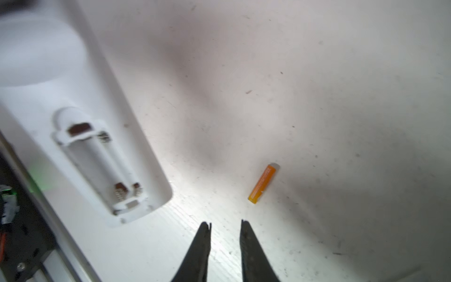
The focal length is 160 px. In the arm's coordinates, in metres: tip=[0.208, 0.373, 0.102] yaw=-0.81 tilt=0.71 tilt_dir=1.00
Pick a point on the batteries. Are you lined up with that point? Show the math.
Batteries: pixel (263, 183)
Spot straight below the gripper: (239, 203)
Error right in the picture ≈ 0.028 m
Error up in the picture ≈ 0.021 m
Picture right, in the arm's axes = (cos(yaw), sin(yaw)) = (cos(-0.81), sin(-0.81)) = (0.689, -0.724)
Picture up, in the arm's axes = (-sin(yaw), cos(yaw)) = (0.724, 0.689)
Move = error right * picture right + error up * picture up = 0.028 * (0.689, -0.724) + 0.021 * (0.724, 0.689) = (0.034, -0.006) m
Goal = tip + move = (0.208, 0.373) + (0.034, -0.006) = (0.242, 0.367) m
Length of the move = sqrt(0.034^2 + (-0.006)^2) = 0.035 m
Lined up (within 0.02 m)? 0.035 >= 0.02, so no
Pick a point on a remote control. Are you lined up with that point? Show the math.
Remote control: pixel (73, 136)
Spot straight below the gripper: (239, 203)
Error right in the picture ≈ -0.077 m
Error up in the picture ≈ 0.050 m
Picture right, in the arm's axes = (cos(yaw), sin(yaw)) = (cos(-0.81), sin(-0.81)) = (0.689, -0.724)
Picture up, in the arm's axes = (-sin(yaw), cos(yaw)) = (0.724, 0.689)
Move = error right * picture right + error up * picture up = -0.077 * (0.689, -0.724) + 0.050 * (0.724, 0.689) = (-0.017, 0.090) m
Goal = tip + move = (0.208, 0.373) + (-0.017, 0.090) = (0.191, 0.463) m
Length of the move = sqrt((-0.017)^2 + 0.090^2) = 0.092 m
Lined up (within 0.02 m)? 0.092 >= 0.02, so no
